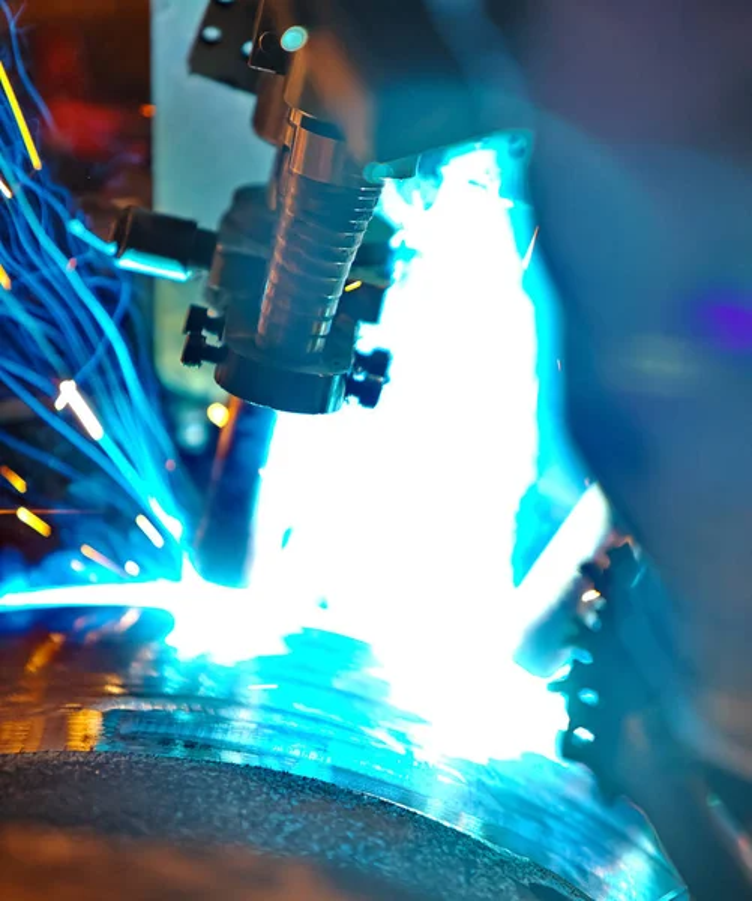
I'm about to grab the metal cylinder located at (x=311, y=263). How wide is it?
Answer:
It's about 26 mm across.
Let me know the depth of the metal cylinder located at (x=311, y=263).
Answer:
Approximately 416 mm.
